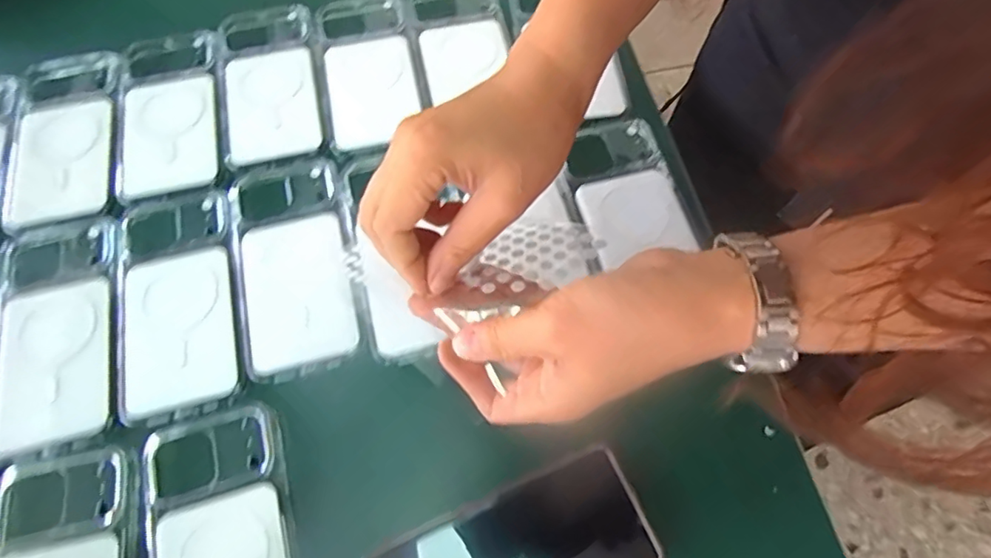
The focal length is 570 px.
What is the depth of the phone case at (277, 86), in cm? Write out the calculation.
Endpoints: (259, 10), (274, 160)
Real size ≈ 12.6 cm
Size in pixels = √((274 − 259)² + (160 − 10)²) = 151 px
Distance = focal length × real size ÷ size in pixels = 570 × 12.6 ÷ 151 = 47.6 cm
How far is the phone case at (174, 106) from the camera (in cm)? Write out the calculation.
Endpoints: (162, 37), (168, 193)
Real size ≈ 12.5 cm
Size in pixels = √((168 − 162)² + (193 − 37)²) = 156 px
Distance = focal length × real size ÷ size in pixels = 570 × 12.5 ÷ 156 = 45.7 cm
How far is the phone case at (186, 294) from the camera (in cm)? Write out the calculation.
Endpoints: (164, 200), (180, 408)
Real size ≈ 14.4 cm
Size in pixels = √((180 − 164)² + (408 − 200)²) = 209 px
Distance = focal length × real size ÷ size in pixels = 570 × 14.4 ÷ 209 = 39.3 cm
